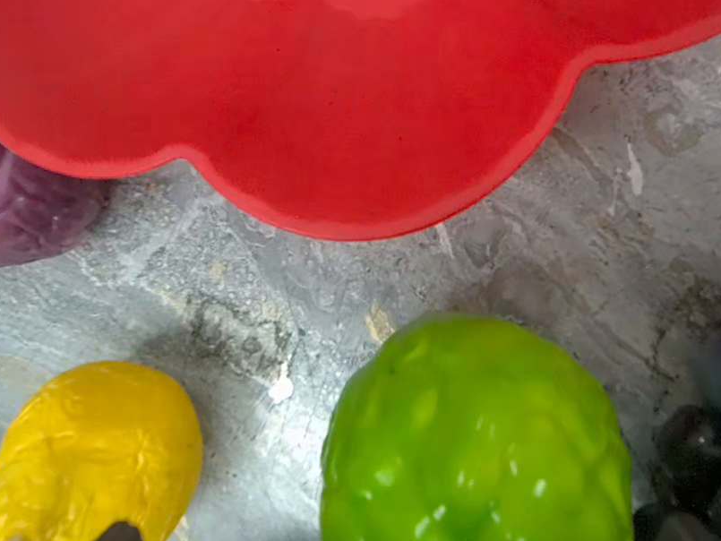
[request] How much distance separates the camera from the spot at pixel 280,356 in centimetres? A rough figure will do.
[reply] 19 centimeters
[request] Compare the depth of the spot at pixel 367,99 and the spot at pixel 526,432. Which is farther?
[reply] The spot at pixel 367,99
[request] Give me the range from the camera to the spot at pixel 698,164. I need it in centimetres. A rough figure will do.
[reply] 15 centimeters
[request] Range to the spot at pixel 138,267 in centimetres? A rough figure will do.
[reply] 20 centimeters
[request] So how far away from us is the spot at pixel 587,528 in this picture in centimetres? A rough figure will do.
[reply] 11 centimeters
